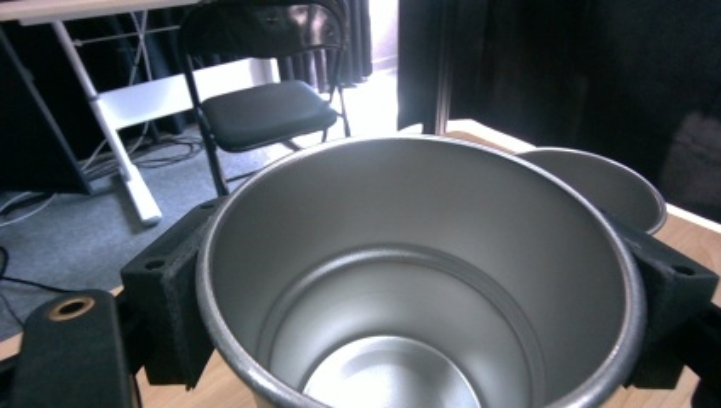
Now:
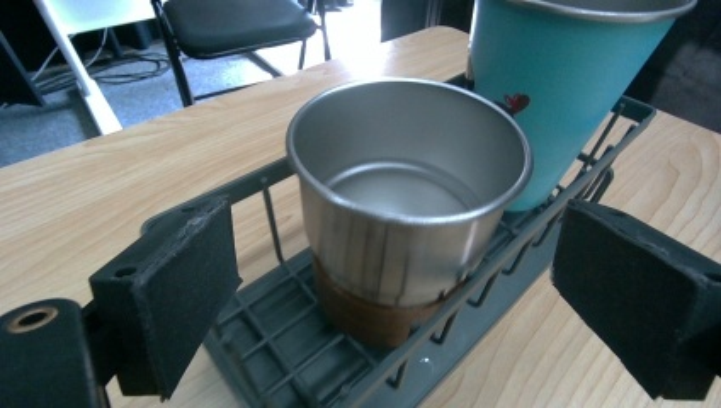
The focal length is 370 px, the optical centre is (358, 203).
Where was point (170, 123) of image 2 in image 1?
hidden
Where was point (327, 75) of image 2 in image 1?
hidden
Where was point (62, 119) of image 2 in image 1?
[105, 204]
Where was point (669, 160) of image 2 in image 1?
hidden
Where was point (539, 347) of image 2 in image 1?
out of view
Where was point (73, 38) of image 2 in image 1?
[120, 131]
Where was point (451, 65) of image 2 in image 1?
hidden
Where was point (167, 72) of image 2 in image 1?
[199, 154]
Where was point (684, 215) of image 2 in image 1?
hidden
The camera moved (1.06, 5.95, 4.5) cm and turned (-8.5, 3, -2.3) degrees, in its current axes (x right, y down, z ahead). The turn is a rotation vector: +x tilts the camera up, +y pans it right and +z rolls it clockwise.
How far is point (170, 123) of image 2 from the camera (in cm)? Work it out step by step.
Match in image 1: hidden, so can't triangulate
Depth ≈ 34.7 cm
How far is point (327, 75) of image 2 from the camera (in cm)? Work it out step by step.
Match in image 1: hidden, so can't triangulate
Depth ≈ 42.0 cm
